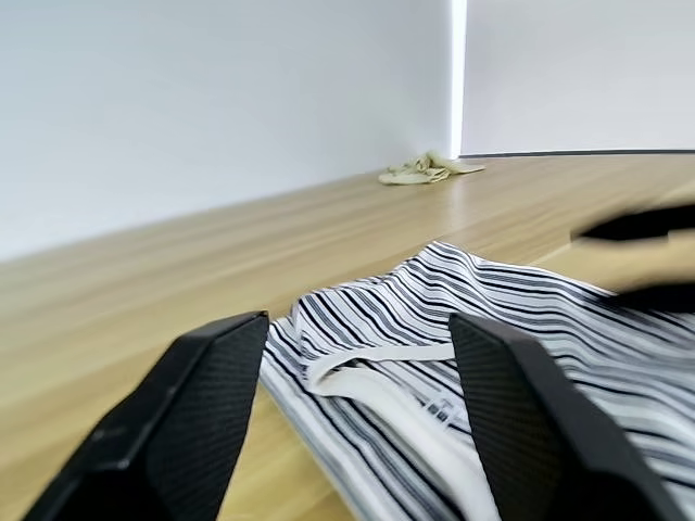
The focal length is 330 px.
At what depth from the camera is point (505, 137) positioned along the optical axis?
942 mm

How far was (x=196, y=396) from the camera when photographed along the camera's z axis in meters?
0.062

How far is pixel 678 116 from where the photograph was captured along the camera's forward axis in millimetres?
688

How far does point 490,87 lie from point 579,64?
21.6 cm

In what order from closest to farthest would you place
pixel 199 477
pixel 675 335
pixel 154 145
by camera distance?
1. pixel 199 477
2. pixel 675 335
3. pixel 154 145

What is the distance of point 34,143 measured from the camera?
50.1 cm

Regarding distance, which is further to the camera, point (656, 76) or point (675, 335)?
point (656, 76)

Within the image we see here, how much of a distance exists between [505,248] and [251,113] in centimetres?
56.6

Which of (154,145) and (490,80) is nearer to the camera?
(154,145)

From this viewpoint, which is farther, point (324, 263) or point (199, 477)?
point (324, 263)

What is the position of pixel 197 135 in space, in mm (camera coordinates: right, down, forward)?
(-294, -276, 623)

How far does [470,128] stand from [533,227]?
0.713m

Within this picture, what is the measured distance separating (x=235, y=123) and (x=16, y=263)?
447 millimetres

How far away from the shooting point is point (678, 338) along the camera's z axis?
0.201 meters

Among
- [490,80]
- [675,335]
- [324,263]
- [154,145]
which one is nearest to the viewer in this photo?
[675,335]

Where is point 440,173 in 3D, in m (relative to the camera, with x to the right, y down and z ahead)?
(0.206, -0.254, 0.775)

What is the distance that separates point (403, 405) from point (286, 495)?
73 mm

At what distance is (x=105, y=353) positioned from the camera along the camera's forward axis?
0.292m

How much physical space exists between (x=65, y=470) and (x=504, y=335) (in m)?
0.081

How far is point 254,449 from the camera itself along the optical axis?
0.181m

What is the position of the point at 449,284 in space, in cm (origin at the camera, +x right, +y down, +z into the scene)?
(8.5, 0.4, 29.0)

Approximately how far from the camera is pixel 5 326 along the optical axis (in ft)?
1.182

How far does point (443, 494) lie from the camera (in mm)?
141
